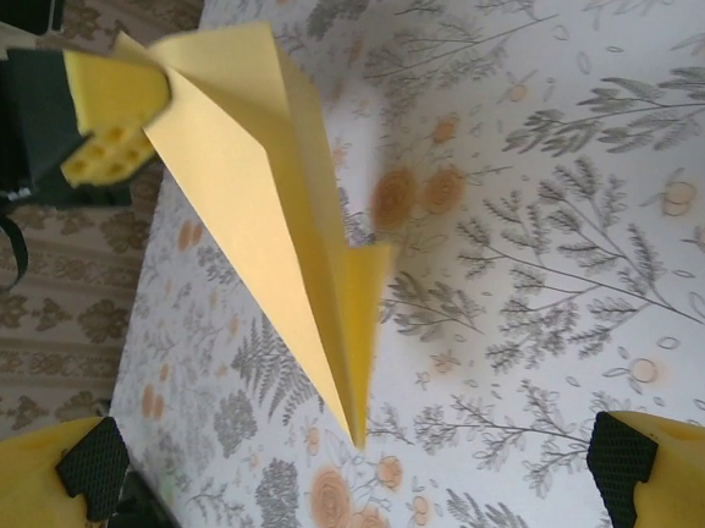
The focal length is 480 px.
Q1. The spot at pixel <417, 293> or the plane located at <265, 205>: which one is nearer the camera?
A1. plane located at <265, 205>

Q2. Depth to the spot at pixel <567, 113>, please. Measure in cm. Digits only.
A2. 22.4

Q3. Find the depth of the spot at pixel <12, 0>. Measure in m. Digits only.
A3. 0.226

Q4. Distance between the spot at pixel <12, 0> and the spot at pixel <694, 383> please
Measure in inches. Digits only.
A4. 13.3

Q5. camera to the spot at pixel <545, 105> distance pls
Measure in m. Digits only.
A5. 0.234

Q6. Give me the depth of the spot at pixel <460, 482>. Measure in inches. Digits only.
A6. 9.1

